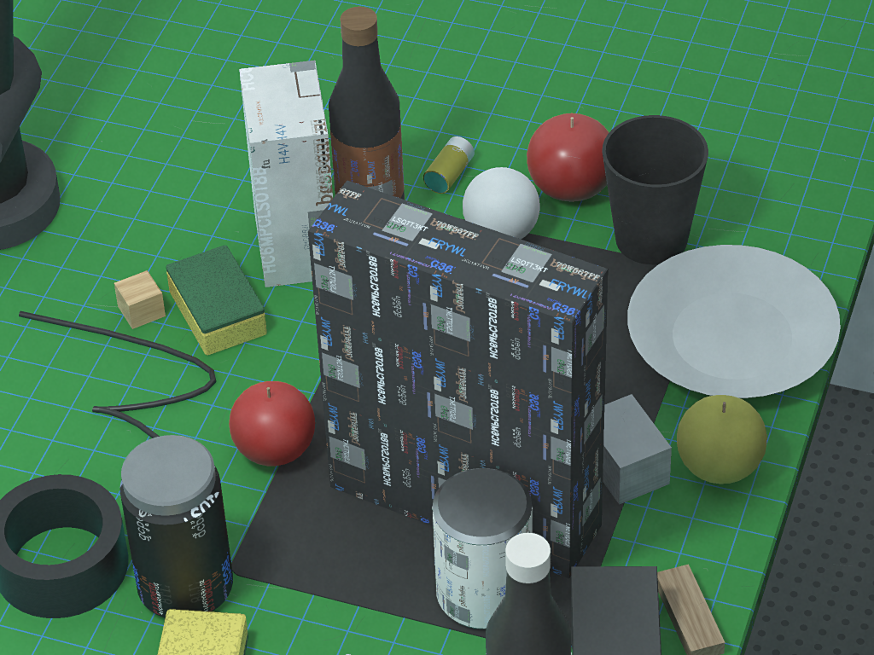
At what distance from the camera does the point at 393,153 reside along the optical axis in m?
2.295

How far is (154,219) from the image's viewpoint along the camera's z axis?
239.1 centimetres

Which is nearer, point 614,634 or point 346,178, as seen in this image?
point 614,634

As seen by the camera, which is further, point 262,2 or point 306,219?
point 262,2

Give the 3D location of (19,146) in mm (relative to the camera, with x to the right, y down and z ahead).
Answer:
(-361, -157, 2344)

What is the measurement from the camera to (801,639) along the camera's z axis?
3137 millimetres

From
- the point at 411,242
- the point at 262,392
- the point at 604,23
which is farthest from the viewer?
the point at 604,23

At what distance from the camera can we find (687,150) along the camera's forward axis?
2312 millimetres

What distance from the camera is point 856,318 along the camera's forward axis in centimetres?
331.2

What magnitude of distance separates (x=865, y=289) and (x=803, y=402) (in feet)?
3.539

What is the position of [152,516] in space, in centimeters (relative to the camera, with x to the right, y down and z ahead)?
(-20.9, 13.9, 199.5)

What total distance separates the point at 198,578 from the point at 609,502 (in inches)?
13.30

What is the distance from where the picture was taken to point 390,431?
2.081 metres

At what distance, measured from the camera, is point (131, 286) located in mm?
2291

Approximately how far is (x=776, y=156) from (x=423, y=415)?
538mm

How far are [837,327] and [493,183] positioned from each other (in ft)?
1.036

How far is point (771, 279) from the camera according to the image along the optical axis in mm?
2299
